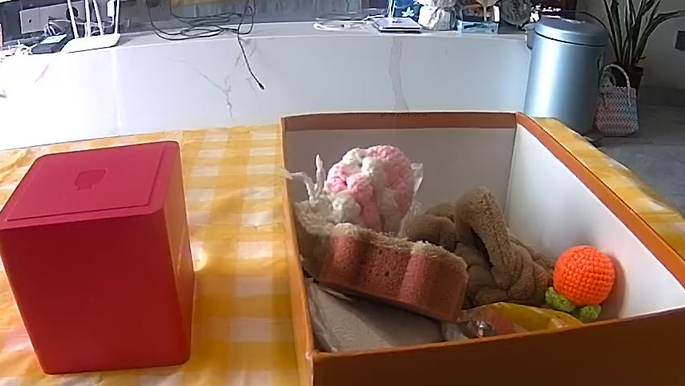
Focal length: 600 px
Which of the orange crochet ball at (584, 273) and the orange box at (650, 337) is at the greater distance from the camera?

the orange crochet ball

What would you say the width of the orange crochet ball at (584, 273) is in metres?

0.040 m

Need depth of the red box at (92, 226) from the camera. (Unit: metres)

0.311 m

